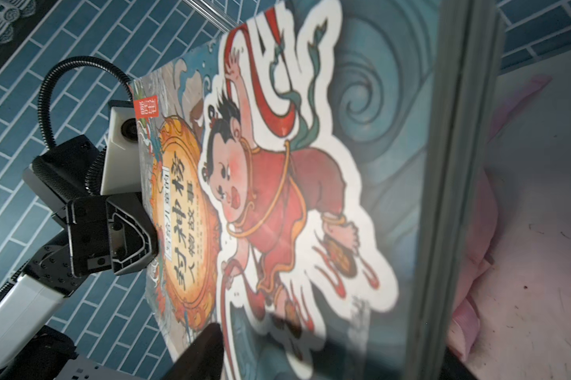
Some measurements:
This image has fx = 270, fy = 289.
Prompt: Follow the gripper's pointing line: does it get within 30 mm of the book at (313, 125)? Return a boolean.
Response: False

